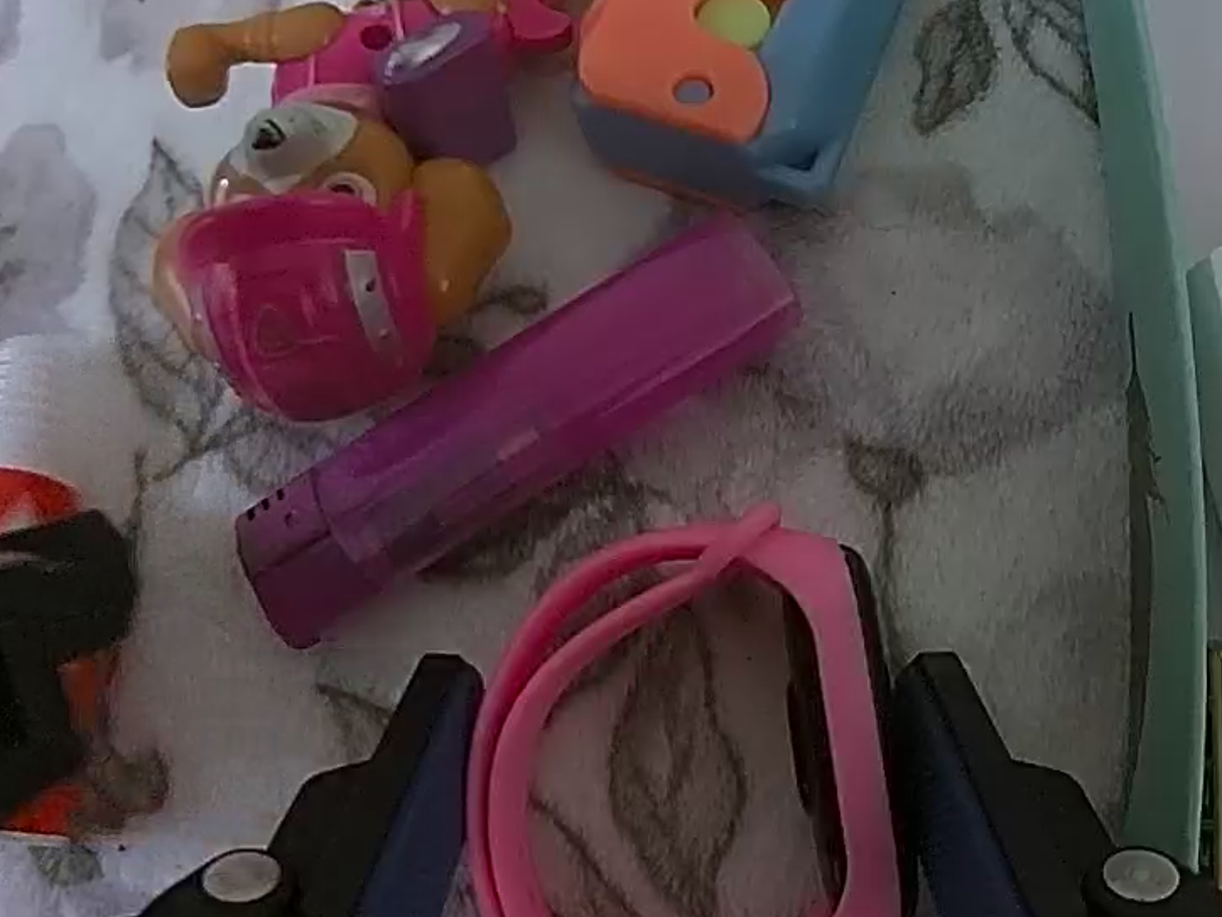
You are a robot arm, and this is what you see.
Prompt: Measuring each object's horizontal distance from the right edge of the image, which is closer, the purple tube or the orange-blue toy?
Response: the orange-blue toy

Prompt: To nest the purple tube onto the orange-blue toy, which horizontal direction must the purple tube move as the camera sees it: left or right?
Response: right

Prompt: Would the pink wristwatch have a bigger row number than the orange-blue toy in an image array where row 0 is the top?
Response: yes

